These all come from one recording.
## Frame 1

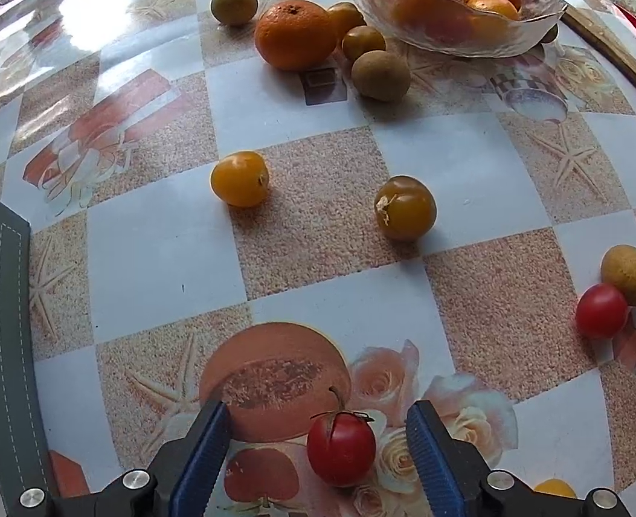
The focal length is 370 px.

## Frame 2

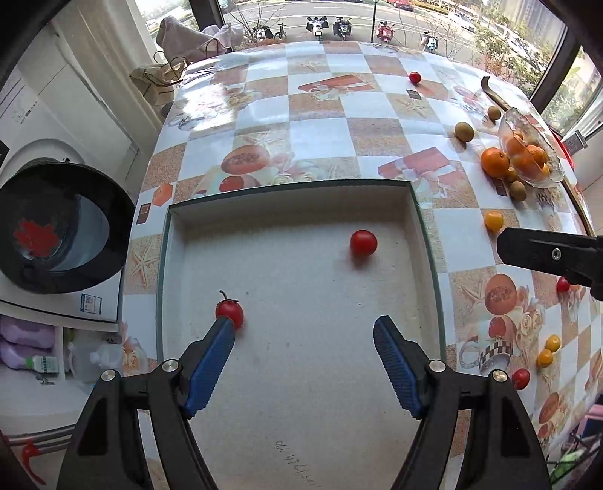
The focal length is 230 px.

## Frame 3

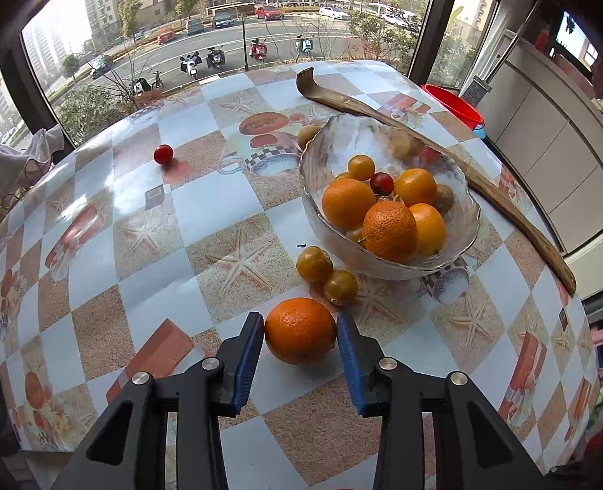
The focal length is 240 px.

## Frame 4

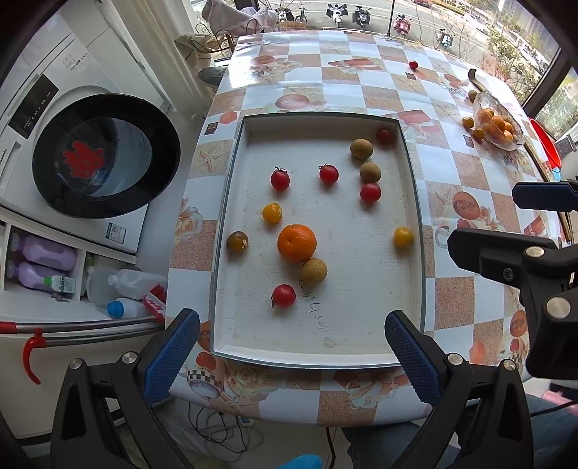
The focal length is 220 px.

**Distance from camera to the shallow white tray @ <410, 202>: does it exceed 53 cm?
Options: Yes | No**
No

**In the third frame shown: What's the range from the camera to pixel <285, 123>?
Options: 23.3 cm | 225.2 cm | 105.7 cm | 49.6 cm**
23.3 cm

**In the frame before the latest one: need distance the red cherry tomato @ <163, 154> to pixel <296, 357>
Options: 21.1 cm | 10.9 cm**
21.1 cm

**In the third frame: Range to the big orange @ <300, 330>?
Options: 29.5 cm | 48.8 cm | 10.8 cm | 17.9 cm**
10.8 cm

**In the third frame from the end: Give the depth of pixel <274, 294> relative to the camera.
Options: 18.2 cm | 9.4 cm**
18.2 cm

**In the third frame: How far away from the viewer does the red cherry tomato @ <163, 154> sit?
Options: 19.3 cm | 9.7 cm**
19.3 cm

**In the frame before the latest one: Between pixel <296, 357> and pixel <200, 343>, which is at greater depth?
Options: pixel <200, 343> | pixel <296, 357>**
pixel <200, 343>

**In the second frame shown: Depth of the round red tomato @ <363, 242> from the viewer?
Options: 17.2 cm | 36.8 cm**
17.2 cm

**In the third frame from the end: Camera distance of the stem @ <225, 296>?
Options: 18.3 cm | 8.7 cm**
18.3 cm

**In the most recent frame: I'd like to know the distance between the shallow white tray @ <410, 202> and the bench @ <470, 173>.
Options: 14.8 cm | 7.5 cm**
14.8 cm

